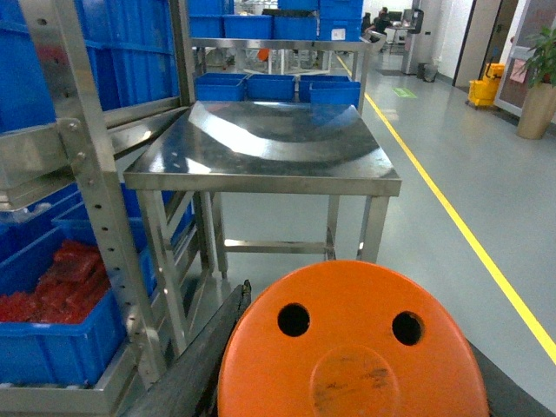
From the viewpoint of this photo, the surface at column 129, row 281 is 73.6 centimetres away.
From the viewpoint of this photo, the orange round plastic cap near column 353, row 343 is 6.4 centimetres away.
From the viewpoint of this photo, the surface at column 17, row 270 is 94.4 centimetres away.
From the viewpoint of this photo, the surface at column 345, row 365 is 6.2 centimetres away.
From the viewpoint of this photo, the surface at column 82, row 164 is 58.8 centimetres away.
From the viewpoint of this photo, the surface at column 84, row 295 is 92.6 centimetres away.
